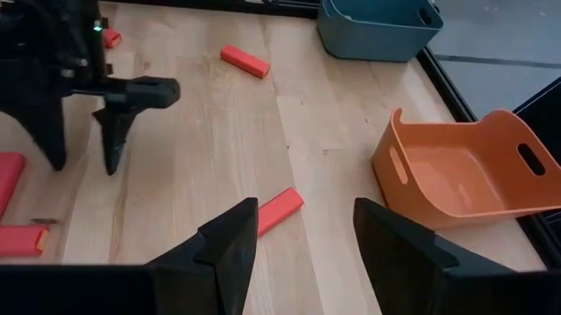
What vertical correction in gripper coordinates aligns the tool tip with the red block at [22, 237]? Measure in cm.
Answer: Go 9.6 centimetres down.
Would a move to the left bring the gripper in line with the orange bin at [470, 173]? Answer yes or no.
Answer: no
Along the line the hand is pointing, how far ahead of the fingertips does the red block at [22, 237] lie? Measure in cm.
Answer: Roughly 10.9 centimetres.
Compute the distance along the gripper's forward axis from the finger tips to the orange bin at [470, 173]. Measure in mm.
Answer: 277 millimetres or so.
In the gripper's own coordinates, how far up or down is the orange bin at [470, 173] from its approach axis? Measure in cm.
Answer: Move 10.7 centimetres down.
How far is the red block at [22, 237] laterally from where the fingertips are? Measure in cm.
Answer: I'd say 23.9 centimetres to the left.
